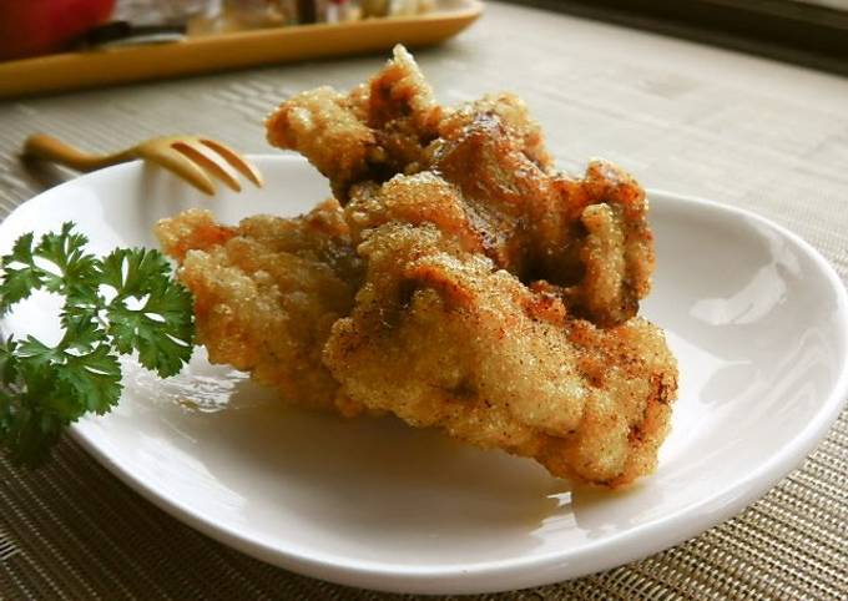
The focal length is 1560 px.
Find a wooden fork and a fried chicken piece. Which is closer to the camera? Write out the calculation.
Wooden fork: at (161, 153), depth ≈ 41.3 cm
Fried chicken piece: at (480, 185), depth ≈ 33.8 cm
Depths: 33.8 < 41.3
Closer: fried chicken piece
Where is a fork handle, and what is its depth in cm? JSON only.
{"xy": [69, 153], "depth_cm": 47.2}
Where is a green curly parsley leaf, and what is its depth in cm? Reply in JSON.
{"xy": [150, 311], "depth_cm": 32.6}
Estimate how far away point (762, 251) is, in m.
0.379
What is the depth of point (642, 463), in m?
0.310
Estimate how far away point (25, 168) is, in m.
0.482
